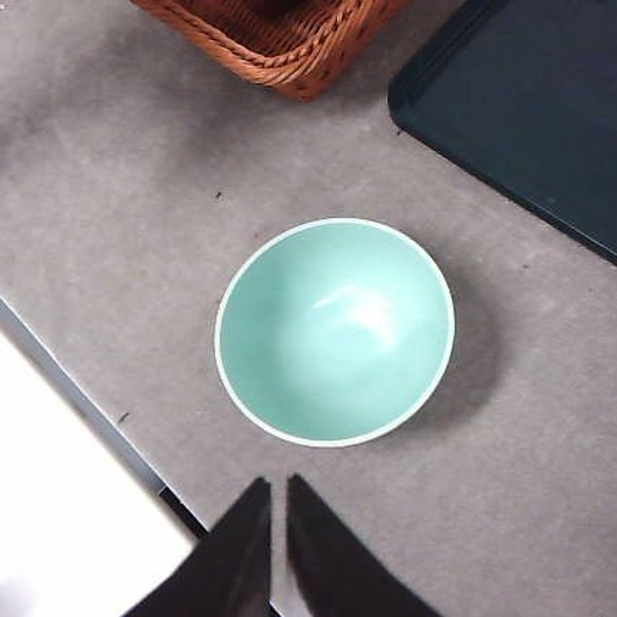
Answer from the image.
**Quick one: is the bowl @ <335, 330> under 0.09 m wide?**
No.

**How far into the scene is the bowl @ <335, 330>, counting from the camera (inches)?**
About 14.8 in.

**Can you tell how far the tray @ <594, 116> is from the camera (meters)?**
About 0.371 m.

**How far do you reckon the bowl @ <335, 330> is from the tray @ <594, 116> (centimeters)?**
About 19.2 cm.

